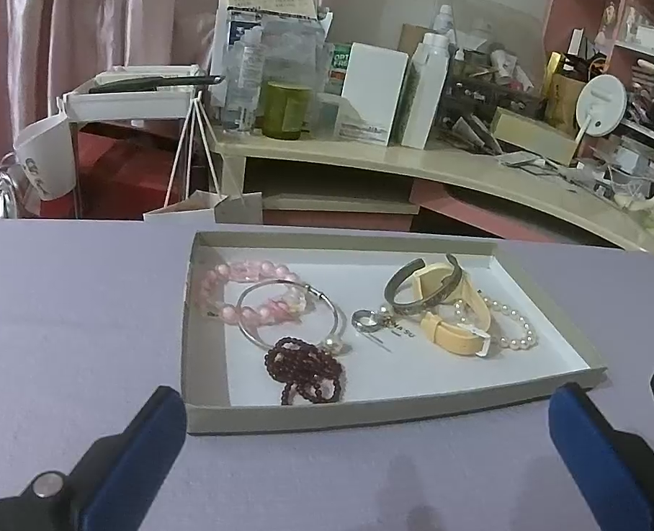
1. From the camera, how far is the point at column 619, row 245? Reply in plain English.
Close to 0.670 meters.
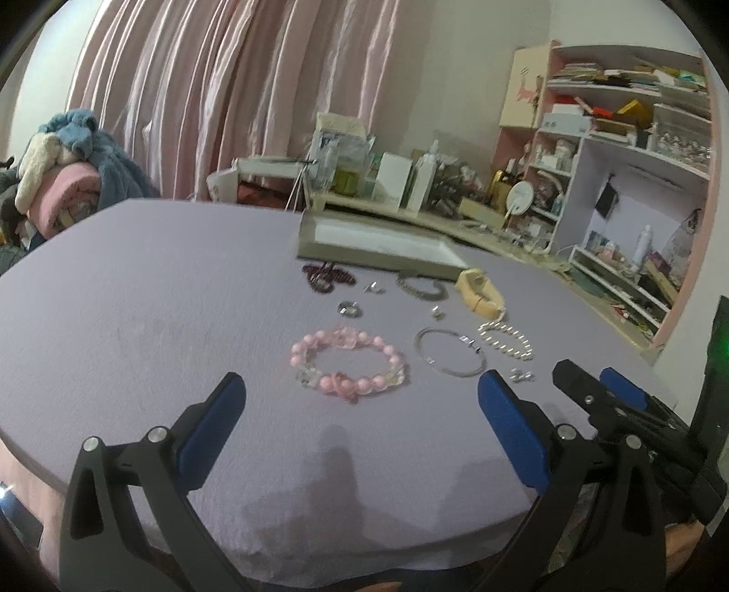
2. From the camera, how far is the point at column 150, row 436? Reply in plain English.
Close to 0.058 meters.
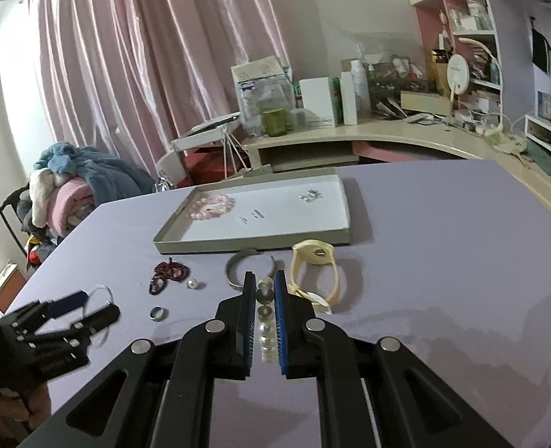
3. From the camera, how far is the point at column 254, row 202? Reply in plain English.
Close to 0.440 meters.
